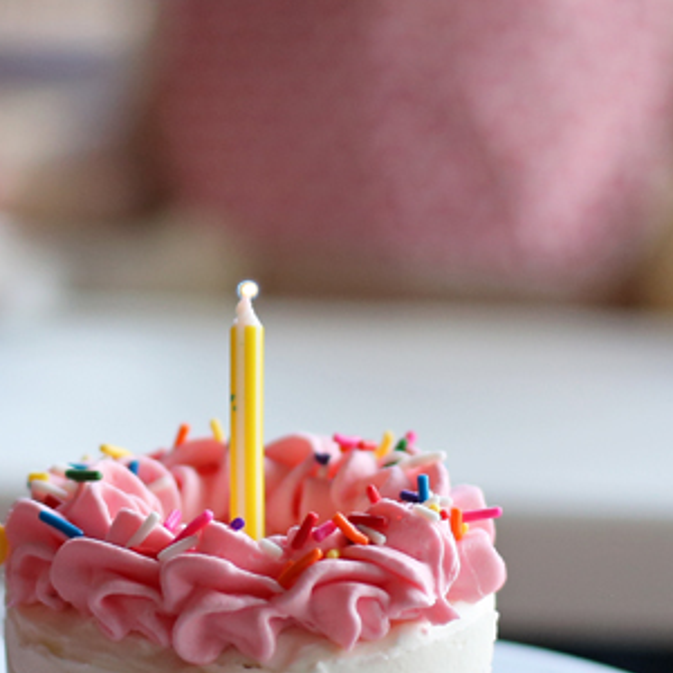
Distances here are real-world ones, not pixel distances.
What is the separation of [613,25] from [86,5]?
77 cm

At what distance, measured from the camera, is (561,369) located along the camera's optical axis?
1406 millimetres

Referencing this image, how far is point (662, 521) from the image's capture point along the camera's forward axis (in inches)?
43.0

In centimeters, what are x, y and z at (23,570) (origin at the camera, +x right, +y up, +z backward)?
(-9, -7, -59)

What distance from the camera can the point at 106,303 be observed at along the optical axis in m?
1.65

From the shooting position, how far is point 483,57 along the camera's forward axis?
159 cm

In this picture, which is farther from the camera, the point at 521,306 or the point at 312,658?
the point at 521,306

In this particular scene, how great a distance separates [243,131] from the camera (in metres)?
1.65

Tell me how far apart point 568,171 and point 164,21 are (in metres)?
0.36

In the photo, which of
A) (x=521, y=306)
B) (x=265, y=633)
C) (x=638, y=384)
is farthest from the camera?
(x=521, y=306)

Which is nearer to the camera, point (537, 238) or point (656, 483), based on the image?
point (656, 483)

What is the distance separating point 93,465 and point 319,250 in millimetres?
1014

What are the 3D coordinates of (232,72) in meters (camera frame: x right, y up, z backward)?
(-0.08, 0.21, -1.66)

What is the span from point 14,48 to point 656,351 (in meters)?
0.97

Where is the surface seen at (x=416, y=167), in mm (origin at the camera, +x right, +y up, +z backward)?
(60, 127, -1596)

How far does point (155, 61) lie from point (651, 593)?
2.57 ft

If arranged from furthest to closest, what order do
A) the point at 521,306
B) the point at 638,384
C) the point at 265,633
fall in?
the point at 521,306
the point at 638,384
the point at 265,633

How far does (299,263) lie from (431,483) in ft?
3.48

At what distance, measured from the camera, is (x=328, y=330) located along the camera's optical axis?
1.49m

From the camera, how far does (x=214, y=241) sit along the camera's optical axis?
1722mm

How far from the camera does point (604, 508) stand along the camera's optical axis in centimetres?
109

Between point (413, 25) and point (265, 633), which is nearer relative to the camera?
point (265, 633)

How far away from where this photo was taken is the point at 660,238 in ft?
5.52
